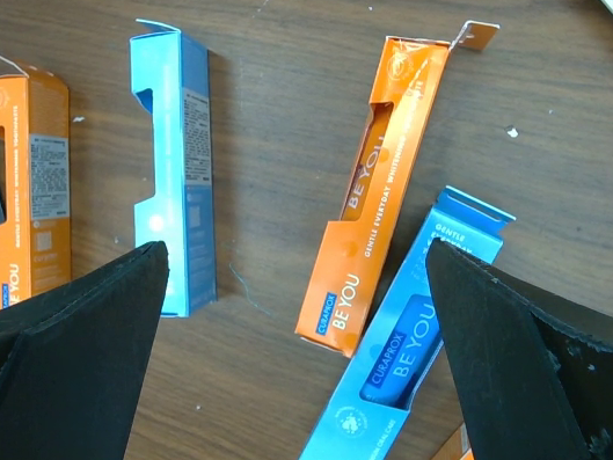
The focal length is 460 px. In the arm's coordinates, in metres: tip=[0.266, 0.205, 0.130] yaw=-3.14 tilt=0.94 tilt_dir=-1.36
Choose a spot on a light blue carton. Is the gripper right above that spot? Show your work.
Light blue carton: at (362, 421)
Spot straight below the gripper: (342, 238)
Error right in the picture ≈ 0.009 m
Error up in the picture ≈ -0.093 m
Picture right, in the arm's axes = (cos(yaw), sin(yaw)) = (cos(-3.14), sin(-3.14)) = (-1.000, -0.002)
Picture up, in the arm's axes = (-sin(yaw), cos(yaw)) = (0.002, -1.000)
Move = error right × picture right + error up × picture up = 0.009 × (-1.000, -0.002) + (-0.093) × (0.002, -1.000) = (-0.009, 0.093) m
Goal = tip + move = (0.266, 0.205) + (-0.009, 0.093) = (0.257, 0.298) m
Distance to move = √((-0.009)² + 0.093²) = 0.093 m
Lined up (within 0.02 m)? 0.093 ≥ 0.02, so no
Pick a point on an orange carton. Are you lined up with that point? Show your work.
Orange carton: at (354, 249)
Spot straight below the gripper: (342, 238)
Error right in the picture ≈ 0.006 m
Error up in the picture ≈ -0.006 m
Picture right, in the arm's axes = (cos(yaw), sin(yaw)) = (cos(-3.14), sin(-3.14)) = (-1.000, -0.002)
Picture up, in the arm's axes = (-sin(yaw), cos(yaw)) = (0.002, -1.000)
Move = error right × picture right + error up × picture up = 0.006 × (-1.000, -0.002) + (-0.006) × (0.002, -1.000) = (-0.006, 0.006) m
Goal = tip + move = (0.266, 0.205) + (-0.006, 0.006) = (0.260, 0.211) m
Distance to move = √((-0.006)² + 0.006²) = 0.008 m
Lined up (within 0.02 m)? 0.008 < 0.02, so yes
